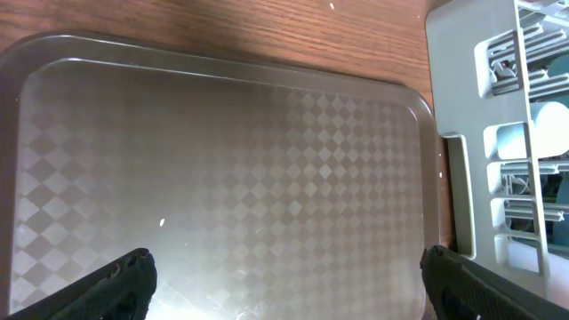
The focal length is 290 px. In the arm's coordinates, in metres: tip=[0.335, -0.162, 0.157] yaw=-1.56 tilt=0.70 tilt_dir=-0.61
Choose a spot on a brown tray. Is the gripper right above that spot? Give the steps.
Brown tray: at (245, 167)
Where the gripper would land: (199, 216)
Error right in the picture: about 0.040 m
Error up in the picture: about 0.043 m
Picture right, in the arm's axes = (cos(yaw), sin(yaw)) = (cos(-1.56), sin(-1.56)) = (0.011, -1.000)
Picture up, in the arm's axes = (-sin(yaw), cos(yaw)) = (1.000, 0.011)
Move = error right * picture right + error up * picture up = 0.040 * (0.011, -1.000) + 0.043 * (1.000, 0.011) = (0.043, -0.040) m
Goal = tip + move = (0.335, -0.162) + (0.043, -0.040) = (0.378, -0.202) m
Distance to move = sqrt(0.043^2 + (-0.040)^2) = 0.059 m
Lined up (within 0.02 m)? 0.059 >= 0.02, so no
